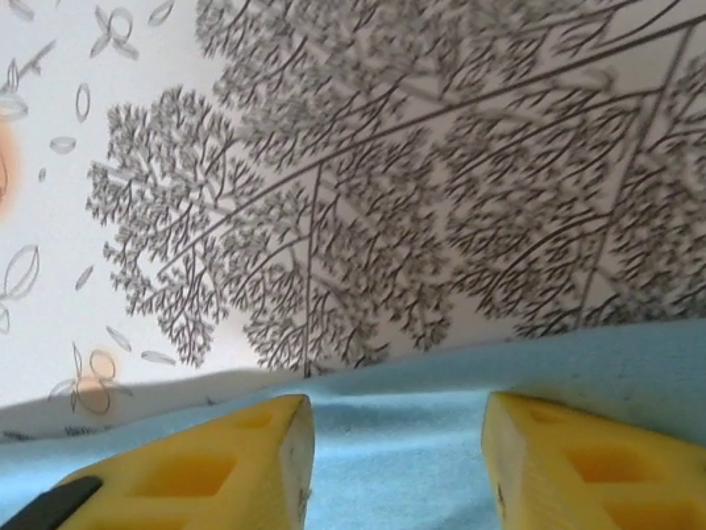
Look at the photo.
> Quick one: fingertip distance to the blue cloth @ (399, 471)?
1.8 centimetres.
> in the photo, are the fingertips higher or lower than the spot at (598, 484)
Higher.
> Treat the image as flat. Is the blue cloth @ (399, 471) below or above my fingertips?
Below.
